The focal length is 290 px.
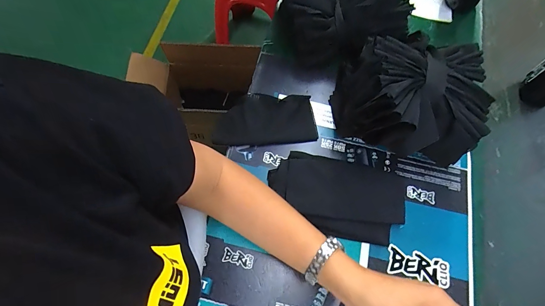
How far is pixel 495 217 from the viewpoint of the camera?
43.7 centimetres

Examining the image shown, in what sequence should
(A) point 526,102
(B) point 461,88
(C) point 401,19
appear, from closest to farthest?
1. (B) point 461,88
2. (C) point 401,19
3. (A) point 526,102

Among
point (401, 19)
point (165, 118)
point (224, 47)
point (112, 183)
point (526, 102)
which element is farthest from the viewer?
point (224, 47)

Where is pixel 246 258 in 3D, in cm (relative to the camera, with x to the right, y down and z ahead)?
(-3.6, 14.4, 39.6)

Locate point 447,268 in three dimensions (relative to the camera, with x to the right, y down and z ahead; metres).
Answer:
(0.244, 0.160, 0.402)

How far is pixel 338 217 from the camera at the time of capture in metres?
0.400

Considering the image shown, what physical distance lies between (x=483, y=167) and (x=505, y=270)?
153 mm

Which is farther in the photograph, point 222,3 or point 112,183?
point 222,3

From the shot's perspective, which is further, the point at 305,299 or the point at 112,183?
the point at 305,299

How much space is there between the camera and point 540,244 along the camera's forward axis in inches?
16.89

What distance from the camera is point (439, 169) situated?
1.485 ft

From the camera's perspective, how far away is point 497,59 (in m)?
0.530

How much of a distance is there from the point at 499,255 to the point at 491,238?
0.024 meters

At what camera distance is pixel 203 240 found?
1.291 ft

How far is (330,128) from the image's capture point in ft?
1.543

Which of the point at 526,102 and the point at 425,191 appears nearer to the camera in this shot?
the point at 425,191

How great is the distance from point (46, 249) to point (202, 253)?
0.834 feet

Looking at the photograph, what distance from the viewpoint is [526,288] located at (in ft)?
1.331

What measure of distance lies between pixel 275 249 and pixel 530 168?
1.451 ft

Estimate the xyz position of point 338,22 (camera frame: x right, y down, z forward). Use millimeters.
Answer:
(98, -195, 430)

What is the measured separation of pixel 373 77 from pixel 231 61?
757 millimetres

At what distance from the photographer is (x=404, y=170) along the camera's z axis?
0.450m

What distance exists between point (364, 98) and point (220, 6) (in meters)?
0.844
